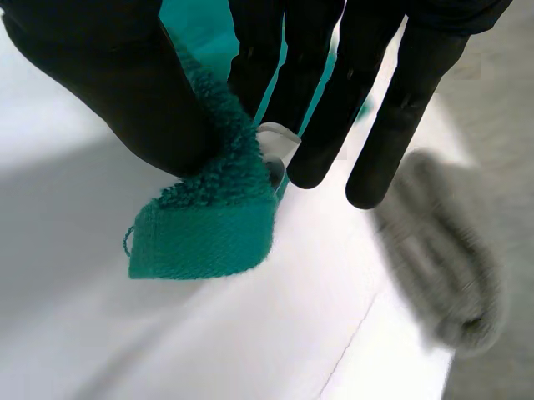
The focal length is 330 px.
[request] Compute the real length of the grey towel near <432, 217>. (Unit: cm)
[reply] 18.3 cm
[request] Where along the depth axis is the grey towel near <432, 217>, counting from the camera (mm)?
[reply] 305 mm
